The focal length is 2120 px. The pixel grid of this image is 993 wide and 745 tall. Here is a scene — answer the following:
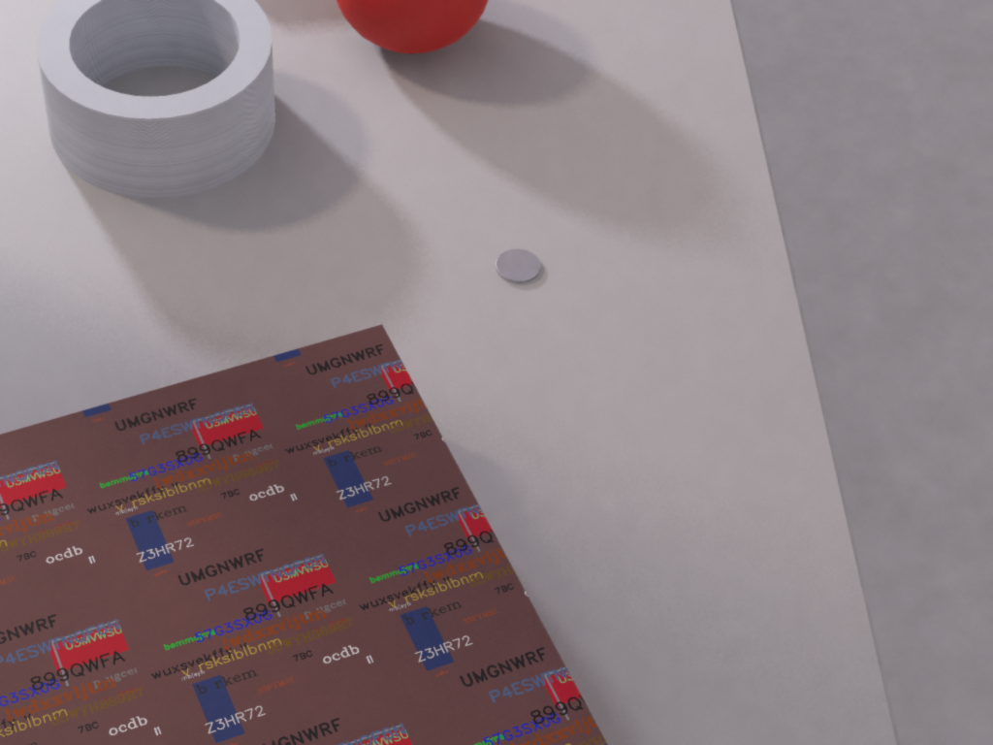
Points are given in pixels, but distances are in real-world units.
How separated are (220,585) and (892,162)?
1.574 meters

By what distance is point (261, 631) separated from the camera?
73.9 cm

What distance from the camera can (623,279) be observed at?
93.3 cm

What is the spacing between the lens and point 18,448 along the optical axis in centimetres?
78.7

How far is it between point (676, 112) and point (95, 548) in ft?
1.266

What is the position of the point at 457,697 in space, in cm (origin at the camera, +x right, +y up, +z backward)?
(-1.3, -11.1, -72.5)

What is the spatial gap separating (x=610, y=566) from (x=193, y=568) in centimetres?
17.0

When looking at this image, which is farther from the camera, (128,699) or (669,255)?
(669,255)

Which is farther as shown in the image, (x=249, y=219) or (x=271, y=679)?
(x=249, y=219)

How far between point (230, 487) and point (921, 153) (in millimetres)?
1564

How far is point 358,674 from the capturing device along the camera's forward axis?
72.9cm

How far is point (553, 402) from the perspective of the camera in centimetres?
88.5

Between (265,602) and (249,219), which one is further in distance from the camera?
(249,219)

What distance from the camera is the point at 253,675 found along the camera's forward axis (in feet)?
2.385

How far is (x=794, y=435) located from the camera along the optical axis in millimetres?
879

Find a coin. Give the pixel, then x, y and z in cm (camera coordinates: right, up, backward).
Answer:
(518, 266), at (1.0, 4.7, -93.3)

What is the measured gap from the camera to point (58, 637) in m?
0.733

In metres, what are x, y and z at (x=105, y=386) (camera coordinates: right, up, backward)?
(-0.162, -0.006, -0.879)
